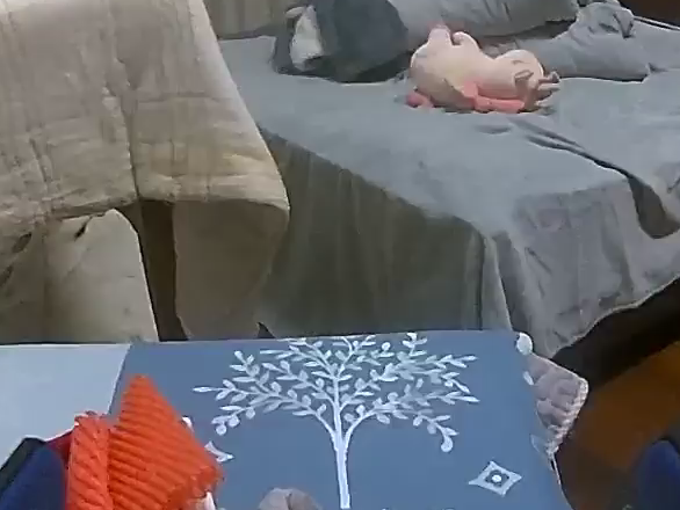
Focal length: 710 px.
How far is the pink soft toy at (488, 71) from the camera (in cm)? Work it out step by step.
Physical span ≈ 30.2 cm
Opposite edges: (410, 63), (556, 79)
Span in the image = √((556 - 410)² + (79 - 63)²) = 147 px
Distance from the camera = focal length × physical span / span in the image = 710 × 30.2 / 147 = 145.9 cm
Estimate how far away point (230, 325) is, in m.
0.916
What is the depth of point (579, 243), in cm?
109.9
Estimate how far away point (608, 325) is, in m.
1.222
